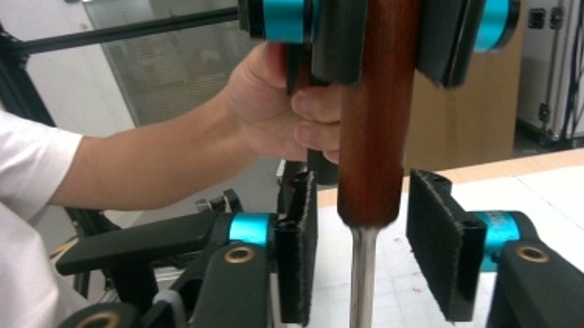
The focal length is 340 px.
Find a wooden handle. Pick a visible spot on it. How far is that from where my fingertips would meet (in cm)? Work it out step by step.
Where the fingertips would meet: at (355, 205), depth ≈ 11.2 cm
Wooden handle: at (378, 100), depth ≈ 7.9 cm
Forward = object depth − fingertip depth = 7.9 − 11.2 = -3.3 cm
Right of the fingertips ≈ 0.3 cm
Down from the fingertips ≈ -2.7 cm
Straight-line distance = √(forward² + right² + down²) = √((-3.3)² + 0.3² + (-2.7)²) = 4.3 cm
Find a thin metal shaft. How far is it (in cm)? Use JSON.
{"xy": [364, 235], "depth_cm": 9.2}
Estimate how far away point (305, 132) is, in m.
0.175
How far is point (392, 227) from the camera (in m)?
0.496
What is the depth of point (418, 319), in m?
0.341
